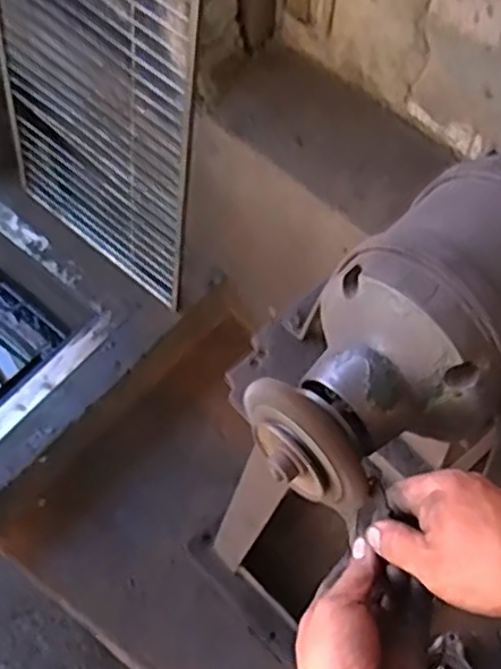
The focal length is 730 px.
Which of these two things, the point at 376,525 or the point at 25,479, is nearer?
the point at 376,525

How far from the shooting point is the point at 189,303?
59.82 inches

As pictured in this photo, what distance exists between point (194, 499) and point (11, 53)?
0.848 meters

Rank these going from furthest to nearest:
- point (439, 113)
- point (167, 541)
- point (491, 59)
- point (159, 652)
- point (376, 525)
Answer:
1. point (167, 541)
2. point (159, 652)
3. point (439, 113)
4. point (491, 59)
5. point (376, 525)

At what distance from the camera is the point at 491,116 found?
1.081 metres

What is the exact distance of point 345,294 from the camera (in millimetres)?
549

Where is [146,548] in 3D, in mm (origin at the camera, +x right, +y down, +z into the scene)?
(-211, 433, 1431)

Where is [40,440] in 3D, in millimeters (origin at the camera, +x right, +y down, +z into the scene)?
(-399, 206, 1383)

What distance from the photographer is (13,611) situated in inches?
81.15

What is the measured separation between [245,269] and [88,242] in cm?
33.3

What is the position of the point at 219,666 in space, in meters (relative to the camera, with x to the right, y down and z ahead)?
(-0.060, 0.626, 1.293)

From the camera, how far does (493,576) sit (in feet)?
1.335

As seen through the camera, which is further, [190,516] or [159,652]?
[190,516]

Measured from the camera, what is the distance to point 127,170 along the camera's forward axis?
4.436 feet

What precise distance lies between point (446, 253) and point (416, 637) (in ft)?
0.859

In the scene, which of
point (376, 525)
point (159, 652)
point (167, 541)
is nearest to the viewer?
point (376, 525)

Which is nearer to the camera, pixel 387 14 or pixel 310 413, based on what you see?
pixel 310 413

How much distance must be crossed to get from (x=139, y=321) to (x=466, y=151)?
0.674 m

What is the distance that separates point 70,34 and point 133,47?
138mm

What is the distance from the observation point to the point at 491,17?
3.239ft

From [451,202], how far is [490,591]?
0.278m

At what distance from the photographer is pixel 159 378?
147.4 centimetres

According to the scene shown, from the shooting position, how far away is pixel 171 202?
132.9 centimetres
